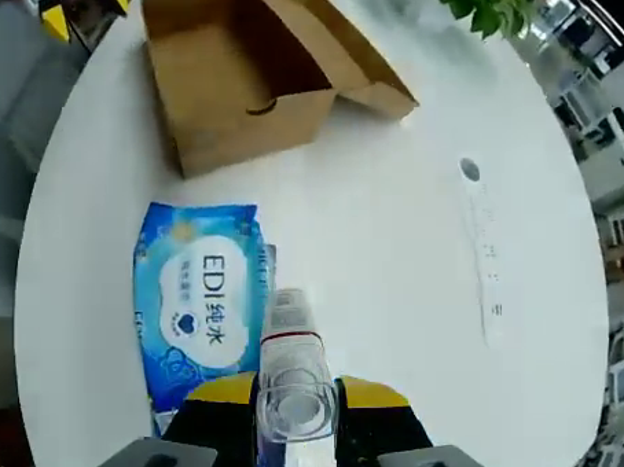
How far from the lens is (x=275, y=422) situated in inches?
3.14

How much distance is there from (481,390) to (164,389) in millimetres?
371

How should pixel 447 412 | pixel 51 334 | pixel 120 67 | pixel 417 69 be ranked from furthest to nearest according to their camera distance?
1. pixel 417 69
2. pixel 120 67
3. pixel 447 412
4. pixel 51 334

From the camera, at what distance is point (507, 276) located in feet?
1.182

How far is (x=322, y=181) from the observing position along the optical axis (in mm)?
319

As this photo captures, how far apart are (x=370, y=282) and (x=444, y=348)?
0.416 feet

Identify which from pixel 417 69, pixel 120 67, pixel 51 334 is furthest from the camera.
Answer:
pixel 417 69

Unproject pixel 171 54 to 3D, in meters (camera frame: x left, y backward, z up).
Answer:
(0.196, -0.322, 0.259)

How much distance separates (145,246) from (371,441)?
0.754 ft

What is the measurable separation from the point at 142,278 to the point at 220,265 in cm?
7.1

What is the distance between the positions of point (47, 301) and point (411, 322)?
1.285 ft

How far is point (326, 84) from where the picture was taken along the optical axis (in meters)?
0.257

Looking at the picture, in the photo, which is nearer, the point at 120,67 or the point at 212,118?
the point at 212,118

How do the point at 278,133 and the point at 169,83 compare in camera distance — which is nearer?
the point at 278,133

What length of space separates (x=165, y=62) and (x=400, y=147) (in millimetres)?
346

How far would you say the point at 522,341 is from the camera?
0.338 meters

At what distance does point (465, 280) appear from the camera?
1.095ft

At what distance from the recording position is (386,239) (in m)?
0.318

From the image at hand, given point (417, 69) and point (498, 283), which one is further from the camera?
point (417, 69)

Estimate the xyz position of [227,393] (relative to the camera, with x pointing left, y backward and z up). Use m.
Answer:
(0.027, -0.083, -0.053)

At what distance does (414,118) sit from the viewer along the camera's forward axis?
1.306ft

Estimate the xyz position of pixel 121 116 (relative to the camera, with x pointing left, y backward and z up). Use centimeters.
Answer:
(23.0, -28.0, 14.7)

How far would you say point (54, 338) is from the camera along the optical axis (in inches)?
7.49
